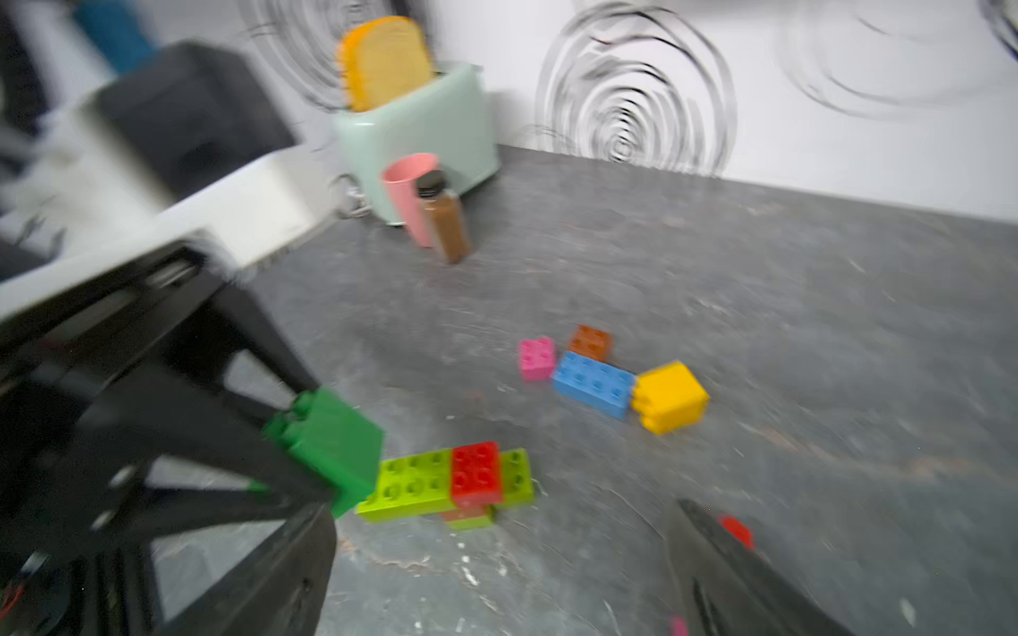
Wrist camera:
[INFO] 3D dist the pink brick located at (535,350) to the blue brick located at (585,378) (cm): 5.6
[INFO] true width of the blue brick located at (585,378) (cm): 3.5
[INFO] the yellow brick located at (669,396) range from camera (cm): 26.3
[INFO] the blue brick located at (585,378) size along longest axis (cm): 6.4
